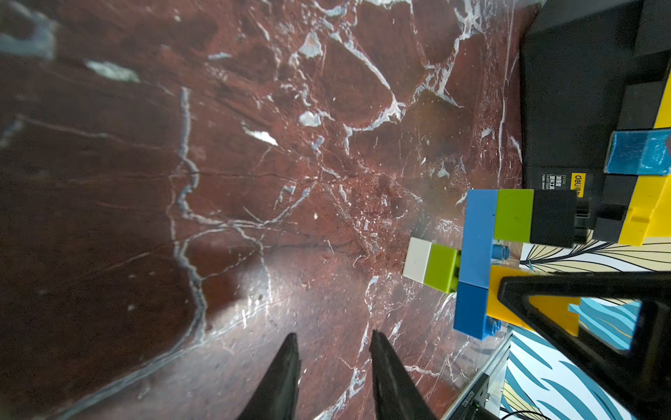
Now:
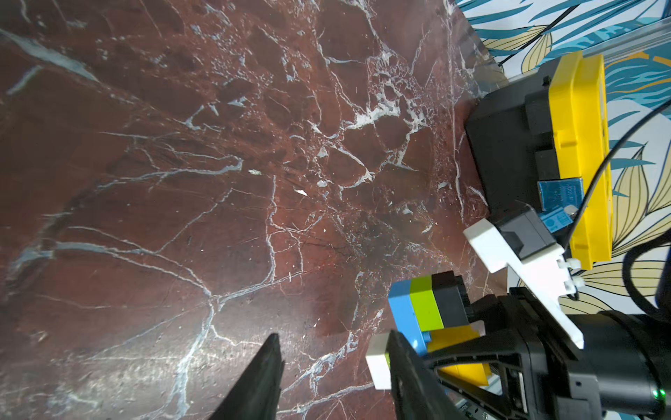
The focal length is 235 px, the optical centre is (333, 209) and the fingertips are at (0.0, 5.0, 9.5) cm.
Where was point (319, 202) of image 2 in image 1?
[306, 161]
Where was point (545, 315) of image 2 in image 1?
out of view
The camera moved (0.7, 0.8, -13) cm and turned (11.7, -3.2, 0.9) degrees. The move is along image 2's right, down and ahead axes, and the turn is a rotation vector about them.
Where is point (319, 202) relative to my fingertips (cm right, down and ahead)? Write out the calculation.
Same point in image 1: (306, 161)
Lens distortion: small
Corrected for the turn = (306, 161) rotated by (-11.7, 3.2, -0.9) degrees = (319, 210)
Shift in y = 210 - 202 = 8 px, too small to triangulate
Estimated depth ~ 25.3 cm
Right of the camera ~ -1.5 cm
Down from the camera ~ -0.6 cm
Offset = (right, down, depth) - fingertips = (-1.5, -0.6, 25.3) - (0.0, 5.0, 9.5) = (-1.5, -5.6, 15.8) cm
Between the fingers? no
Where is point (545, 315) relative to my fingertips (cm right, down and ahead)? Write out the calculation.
Same point in image 1: out of view, so can't triangulate
Estimated depth ~ 17.9 cm
Right of the camera ~ 16.2 cm
Down from the camera ~ 7.6 cm
Offset = (right, down, depth) - fingertips = (16.2, 7.6, 17.9) - (0.0, 5.0, 9.5) = (16.2, 2.6, 8.4) cm
Between the fingers? no
